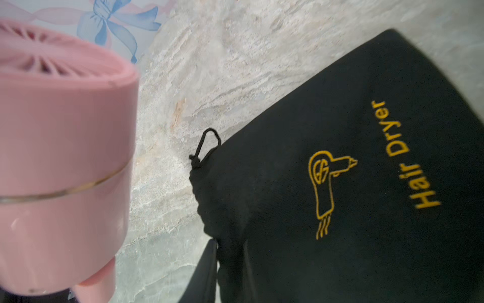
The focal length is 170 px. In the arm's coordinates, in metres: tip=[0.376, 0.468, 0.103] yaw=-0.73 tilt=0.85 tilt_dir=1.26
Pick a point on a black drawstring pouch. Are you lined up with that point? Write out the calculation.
Black drawstring pouch: at (340, 197)
Spot straight below the gripper: (235, 247)
Error right in the image ≈ 0.064 m
Error up in the image ≈ 0.029 m
Image right, in the arm's axes = (cos(yaw), sin(yaw)) = (cos(-0.73), sin(-0.73)) = (0.745, -0.667)
Image up, in the arm's axes = (-sin(yaw), cos(yaw)) = (0.667, 0.745)
Move = error right × image right + error up × image up = 0.064 × (0.745, -0.667) + 0.029 × (0.667, 0.745) = (0.067, -0.021) m
New position = tip + move = (0.376, 0.468) + (0.067, -0.021) = (0.443, 0.447) m
Length of the move = √(0.067² + (-0.021)²) = 0.070 m
Lined up (within 0.02 m)? 0.070 ≥ 0.02, so no
